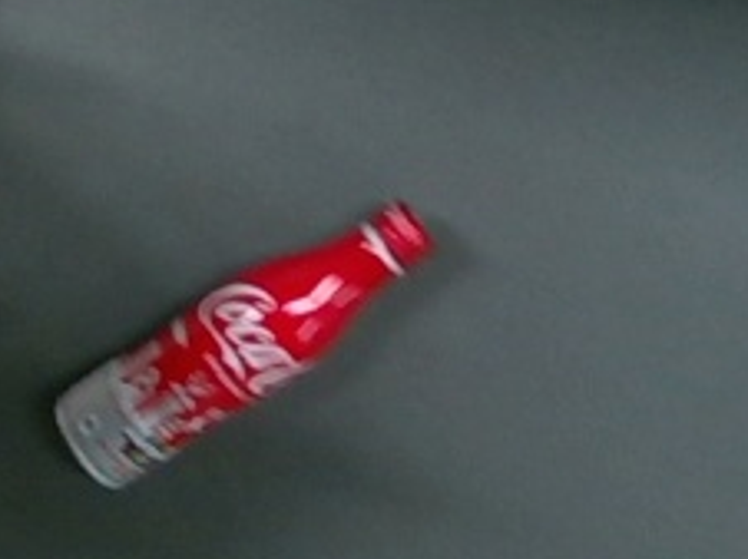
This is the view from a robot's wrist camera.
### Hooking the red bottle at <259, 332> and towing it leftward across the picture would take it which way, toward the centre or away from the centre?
away from the centre

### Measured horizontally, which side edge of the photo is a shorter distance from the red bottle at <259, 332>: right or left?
left

